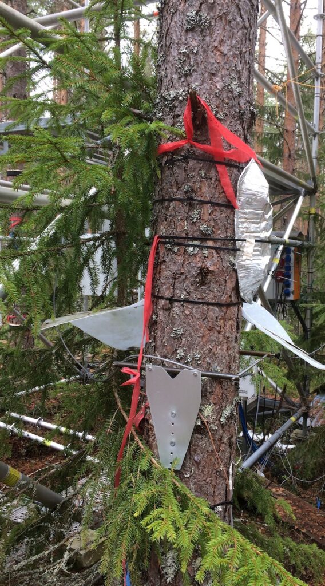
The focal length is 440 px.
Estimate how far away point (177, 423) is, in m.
1.603
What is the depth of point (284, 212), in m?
5.758
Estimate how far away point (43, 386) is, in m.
2.306
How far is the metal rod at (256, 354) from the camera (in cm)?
185.8
